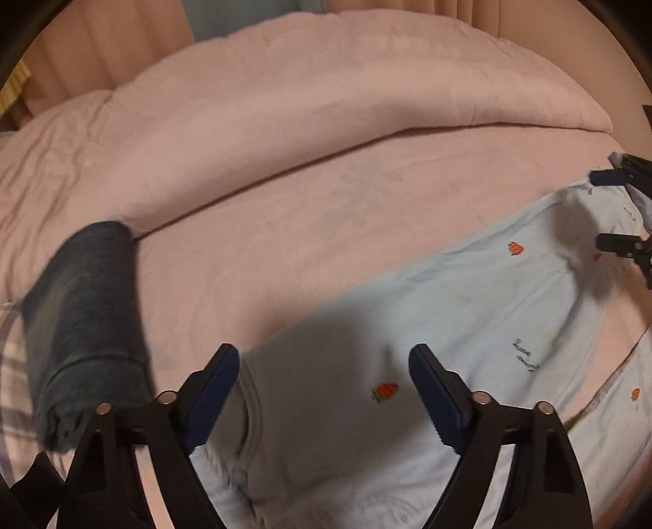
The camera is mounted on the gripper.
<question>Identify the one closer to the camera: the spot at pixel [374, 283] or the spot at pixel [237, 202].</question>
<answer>Of the spot at pixel [374, 283] and the spot at pixel [237, 202], the one in front from the camera's view is the spot at pixel [374, 283].</answer>
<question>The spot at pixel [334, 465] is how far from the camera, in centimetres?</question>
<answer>The distance between the lens and the spot at pixel [334, 465] is 12.5 centimeters.</answer>
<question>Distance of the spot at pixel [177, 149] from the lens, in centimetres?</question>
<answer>The picture puts the spot at pixel [177, 149] at a depth of 19.5 centimeters.</answer>
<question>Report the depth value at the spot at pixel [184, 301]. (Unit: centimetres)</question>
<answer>The depth at the spot at pixel [184, 301] is 19.5 centimeters.</answer>
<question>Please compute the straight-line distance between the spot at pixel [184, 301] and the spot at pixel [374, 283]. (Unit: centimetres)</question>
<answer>distance from the spot at pixel [184, 301] to the spot at pixel [374, 283] is roughly 16.1 centimeters</answer>
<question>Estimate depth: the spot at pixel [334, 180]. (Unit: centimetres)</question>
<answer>Seen from the camera, the spot at pixel [334, 180] lies at a depth of 23.4 centimeters.</answer>
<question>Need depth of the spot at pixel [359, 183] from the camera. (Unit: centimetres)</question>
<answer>The depth at the spot at pixel [359, 183] is 22.8 centimeters.</answer>
